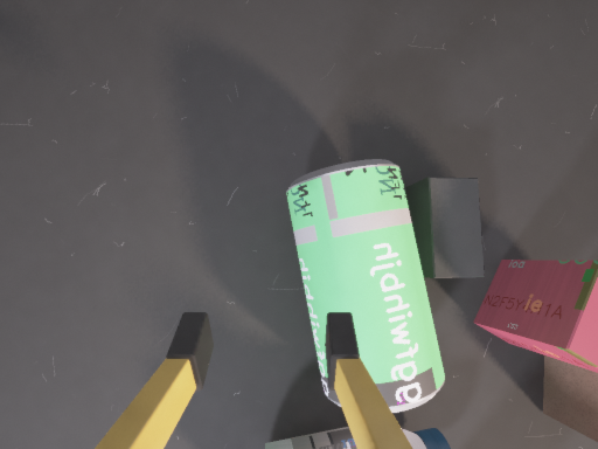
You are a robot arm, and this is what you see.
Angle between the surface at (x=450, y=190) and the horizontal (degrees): 0
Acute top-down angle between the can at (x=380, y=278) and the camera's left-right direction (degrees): 79
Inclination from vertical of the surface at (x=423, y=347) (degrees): 63
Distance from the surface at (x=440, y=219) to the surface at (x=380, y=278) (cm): 7.1
